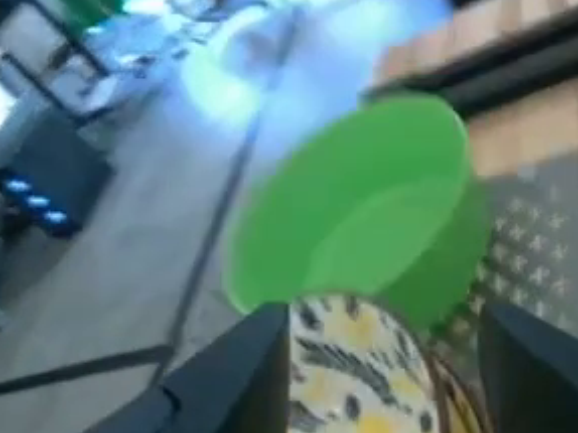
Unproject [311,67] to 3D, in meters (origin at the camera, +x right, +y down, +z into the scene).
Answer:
(0.102, -0.662, 2.912)

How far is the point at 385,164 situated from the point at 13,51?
167.31 inches

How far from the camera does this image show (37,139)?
10.917ft

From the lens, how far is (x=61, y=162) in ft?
11.08

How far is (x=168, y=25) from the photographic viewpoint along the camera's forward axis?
4.28m

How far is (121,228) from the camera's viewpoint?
9.985ft

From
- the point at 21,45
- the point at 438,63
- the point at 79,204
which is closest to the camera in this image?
the point at 438,63

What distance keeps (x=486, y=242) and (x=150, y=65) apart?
4342 millimetres

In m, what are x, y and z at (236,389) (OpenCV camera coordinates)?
(-0.006, 0.019, 0.073)

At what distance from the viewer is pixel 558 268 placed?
23.4cm

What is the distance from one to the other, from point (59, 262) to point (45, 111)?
78.3cm

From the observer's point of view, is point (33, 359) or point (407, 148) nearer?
point (407, 148)

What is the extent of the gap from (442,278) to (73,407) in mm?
2276

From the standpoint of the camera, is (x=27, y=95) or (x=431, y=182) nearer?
(x=431, y=182)

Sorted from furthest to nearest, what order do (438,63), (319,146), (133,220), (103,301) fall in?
(133,220) → (103,301) → (438,63) → (319,146)

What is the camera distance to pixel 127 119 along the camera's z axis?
4.05 metres

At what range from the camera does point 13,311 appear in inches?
125.52

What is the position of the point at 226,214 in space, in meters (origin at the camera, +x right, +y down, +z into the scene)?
(-0.233, -0.007, 2.503)

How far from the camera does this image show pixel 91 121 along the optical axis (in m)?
4.04

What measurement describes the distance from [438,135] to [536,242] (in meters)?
0.06

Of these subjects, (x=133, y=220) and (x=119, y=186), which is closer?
(x=133, y=220)

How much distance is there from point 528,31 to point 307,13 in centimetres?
300.2

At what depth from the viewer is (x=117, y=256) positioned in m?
2.87
